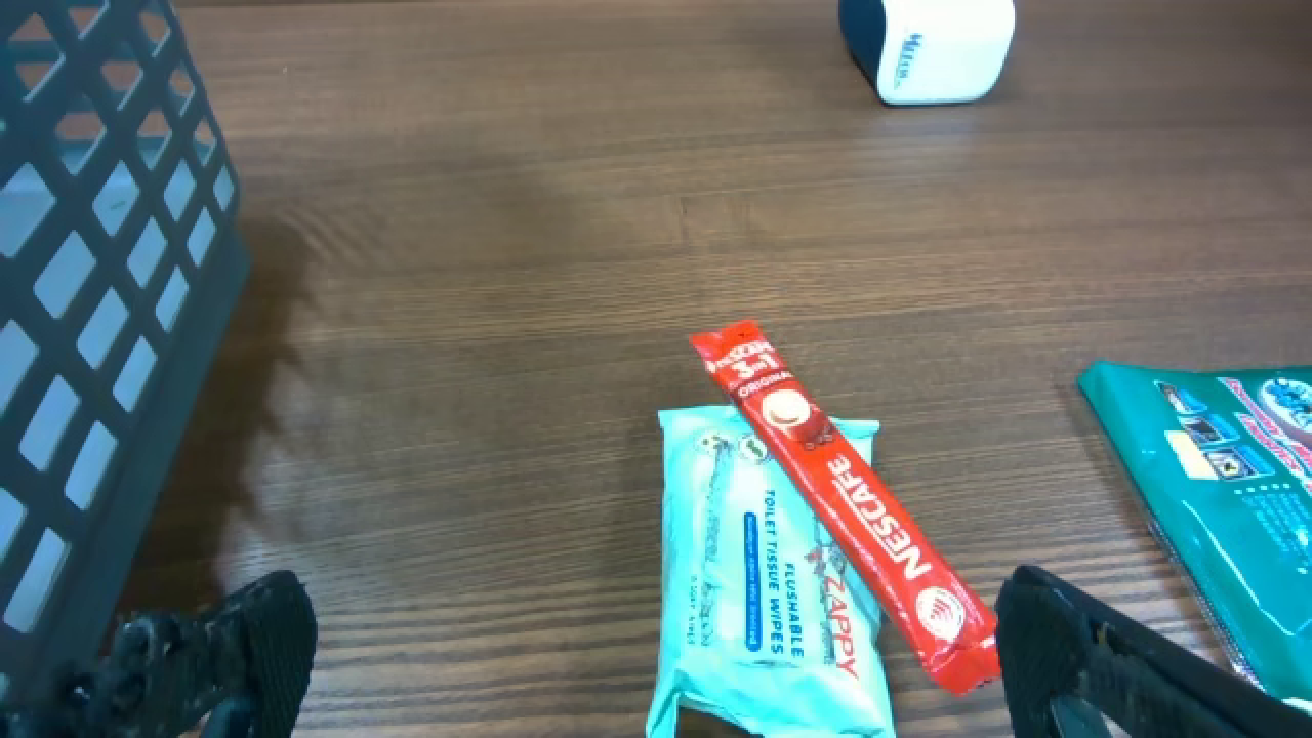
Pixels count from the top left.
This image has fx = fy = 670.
Give me the depth of the red stick packet located at (x=935, y=607). (Unit: centimeters) A rough figure will do. Say it as you would aloud. Twenty centimetres.
The red stick packet located at (x=935, y=607): how long (centimeters)? A rough figure will do. Say it as you would aloud. Fifteen centimetres.
